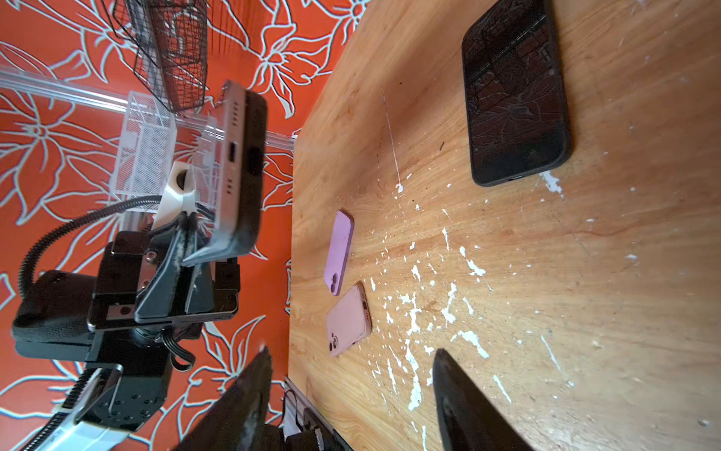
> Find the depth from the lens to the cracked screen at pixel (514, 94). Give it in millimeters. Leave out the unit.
204
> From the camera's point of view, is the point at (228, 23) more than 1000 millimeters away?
Nope.
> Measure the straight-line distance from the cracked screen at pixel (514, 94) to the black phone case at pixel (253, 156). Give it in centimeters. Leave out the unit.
20.9
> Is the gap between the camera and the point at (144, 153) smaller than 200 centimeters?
Yep.
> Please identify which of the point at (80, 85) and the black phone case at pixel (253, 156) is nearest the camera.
black phone case at pixel (253, 156)
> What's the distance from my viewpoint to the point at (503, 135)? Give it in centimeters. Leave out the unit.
21.0
